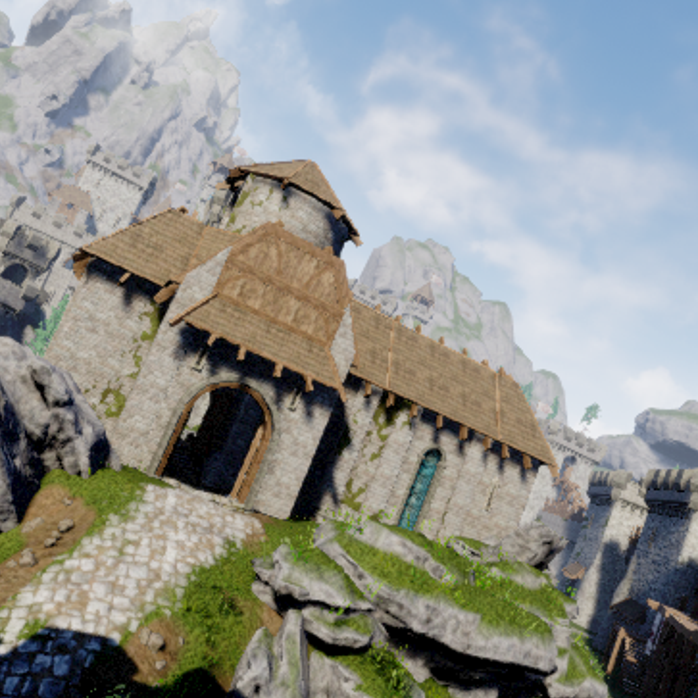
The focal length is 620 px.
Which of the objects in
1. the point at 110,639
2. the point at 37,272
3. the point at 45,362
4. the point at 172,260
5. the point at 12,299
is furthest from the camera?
the point at 37,272

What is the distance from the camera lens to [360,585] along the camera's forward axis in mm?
15953

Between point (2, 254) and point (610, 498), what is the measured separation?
75.1 metres

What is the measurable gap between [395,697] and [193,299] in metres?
12.8

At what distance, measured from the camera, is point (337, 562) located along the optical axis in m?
16.6

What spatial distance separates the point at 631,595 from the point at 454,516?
3752cm

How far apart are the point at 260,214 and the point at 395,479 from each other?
39.9 feet

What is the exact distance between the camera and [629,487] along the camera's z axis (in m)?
67.8

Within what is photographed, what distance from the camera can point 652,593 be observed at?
5059cm

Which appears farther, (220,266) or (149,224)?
(149,224)

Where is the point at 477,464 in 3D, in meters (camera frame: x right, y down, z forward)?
(5.68, 5.14, 27.19)

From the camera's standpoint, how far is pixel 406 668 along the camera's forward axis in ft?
48.8

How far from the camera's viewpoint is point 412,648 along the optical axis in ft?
53.9

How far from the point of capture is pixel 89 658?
1125 centimetres

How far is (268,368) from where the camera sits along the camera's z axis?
20804 mm

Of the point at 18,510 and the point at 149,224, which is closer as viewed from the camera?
the point at 18,510

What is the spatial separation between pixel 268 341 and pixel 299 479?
16.2 feet

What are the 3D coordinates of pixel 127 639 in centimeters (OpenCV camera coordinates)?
(-439, 576, 1205)

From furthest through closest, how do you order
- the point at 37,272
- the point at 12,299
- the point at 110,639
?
the point at 37,272 > the point at 12,299 > the point at 110,639

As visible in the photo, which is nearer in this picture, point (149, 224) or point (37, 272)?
point (149, 224)

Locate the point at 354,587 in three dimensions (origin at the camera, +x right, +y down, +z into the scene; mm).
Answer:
(134, 6197, 15835)

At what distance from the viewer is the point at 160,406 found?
19.5m

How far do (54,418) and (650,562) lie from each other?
52.8 m
